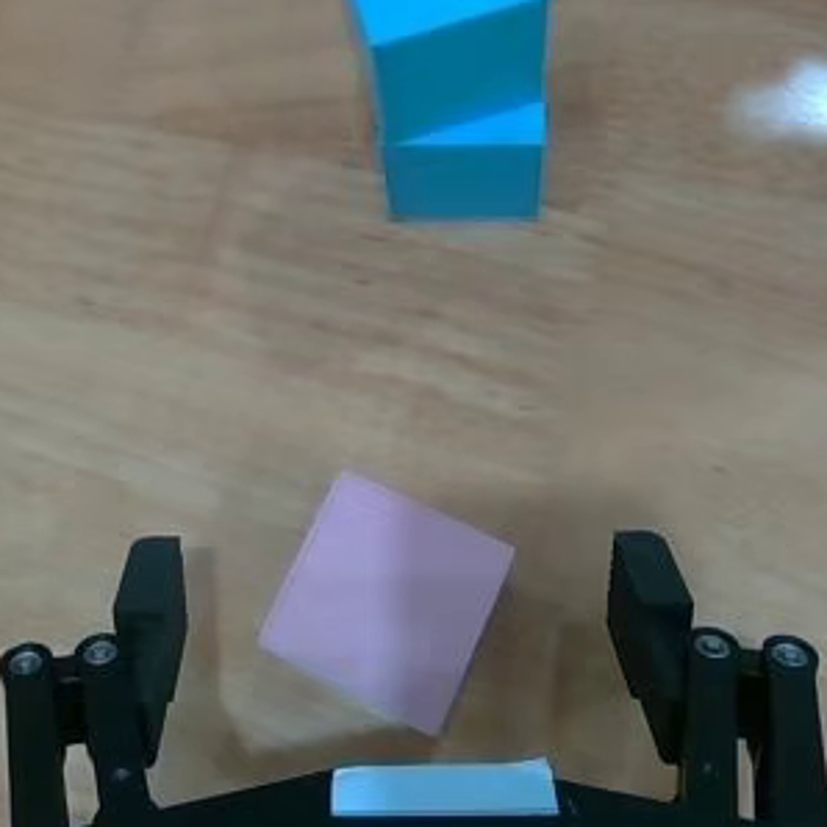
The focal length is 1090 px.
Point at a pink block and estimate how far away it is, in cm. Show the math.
Location: (389, 600)
Edge pixels: (342, 695), (435, 509)
Size in the image = √((435 - 342)² + (695 - 509)²) = 208 px
Real size ≈ 3.1 cm
Distance = focal length × real size / size in the image = 1090 × 3.1 / 208 = 16.2 cm
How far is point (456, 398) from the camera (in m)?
0.209
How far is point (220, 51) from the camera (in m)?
0.249
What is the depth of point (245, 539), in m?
0.203
